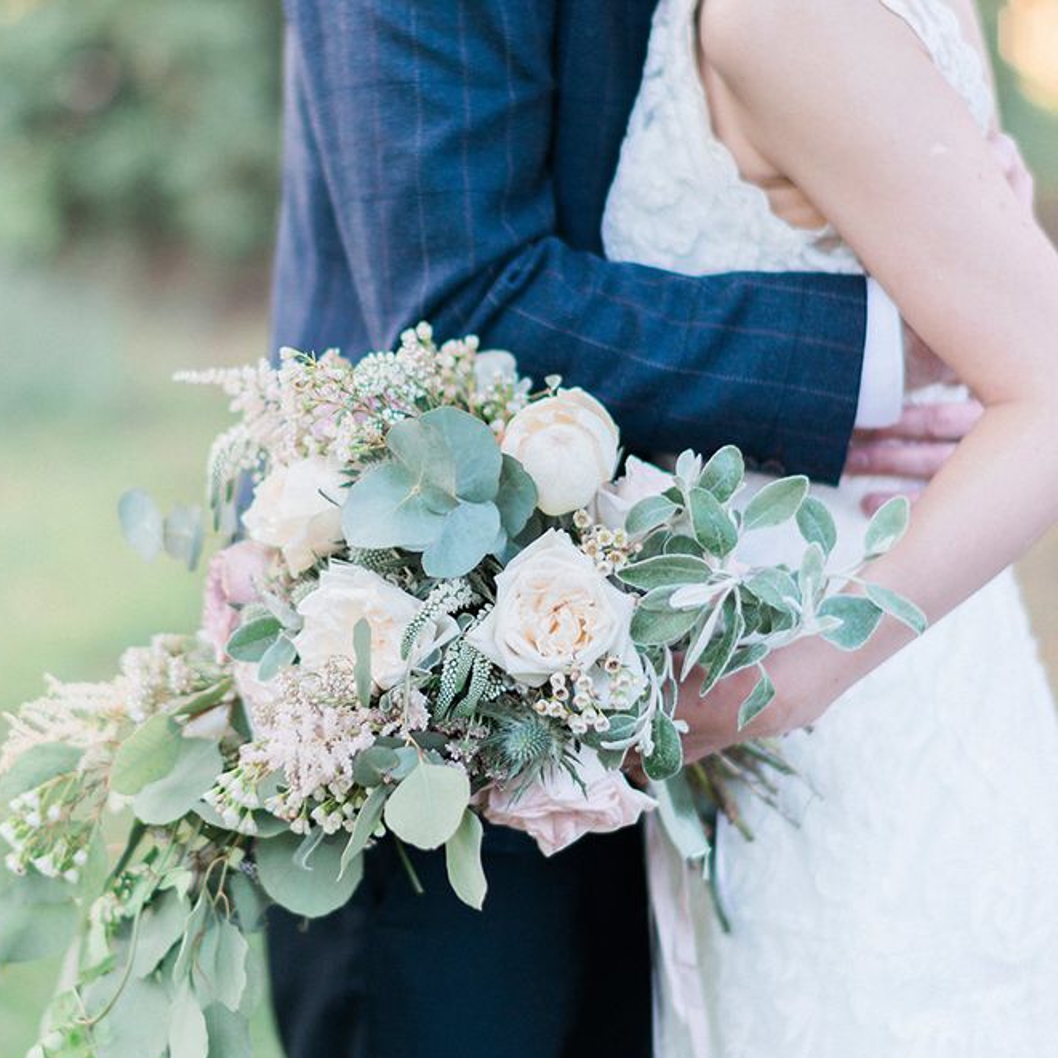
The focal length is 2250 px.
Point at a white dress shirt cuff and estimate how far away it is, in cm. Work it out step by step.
Position in the image: (881, 362)
Edge pixels: (881, 426), (882, 290)
Size in the image = √((882 − 881)² + (426 − 290)²) = 136 px
Actual size ≈ 8.4 cm
Distance from the camera = focal length × actual size / size in the image = 2250 × 8.4 / 136 = 139.0 cm
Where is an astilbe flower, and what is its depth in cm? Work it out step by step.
Position in the image: (309, 749)
Edge pixels: (223, 820), (415, 689)
Size in the image = √((415 − 223)² + (820 − 689)²) = 232 px
Actual size ≈ 13.2 cm
Distance from the camera = focal length × actual size / size in the image = 2250 × 13.2 / 232 = 128.0 cm
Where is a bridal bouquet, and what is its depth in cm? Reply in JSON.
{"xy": [372, 687], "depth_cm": 126.0}
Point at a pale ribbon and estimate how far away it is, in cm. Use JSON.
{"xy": [677, 938], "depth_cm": 148.6}
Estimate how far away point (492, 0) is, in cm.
137.7
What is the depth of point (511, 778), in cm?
129.1
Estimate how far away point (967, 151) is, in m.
1.323
